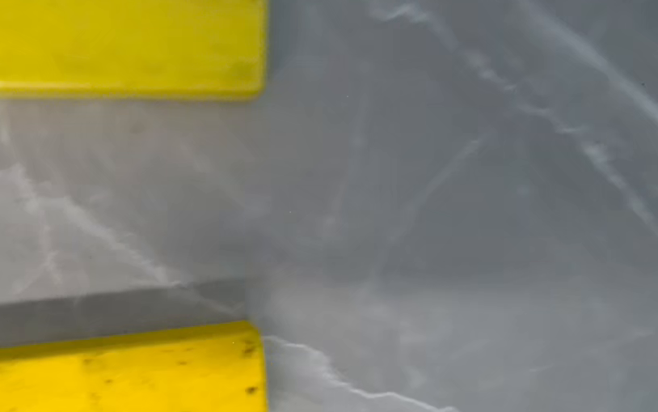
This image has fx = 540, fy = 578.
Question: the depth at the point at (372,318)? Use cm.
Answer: About 15.5 cm.

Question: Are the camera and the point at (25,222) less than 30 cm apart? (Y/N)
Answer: Y

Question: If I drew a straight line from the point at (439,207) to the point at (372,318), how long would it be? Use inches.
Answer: Around 1.3 in, point to point.

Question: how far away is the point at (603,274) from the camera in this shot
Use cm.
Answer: It's 17.3 cm away.

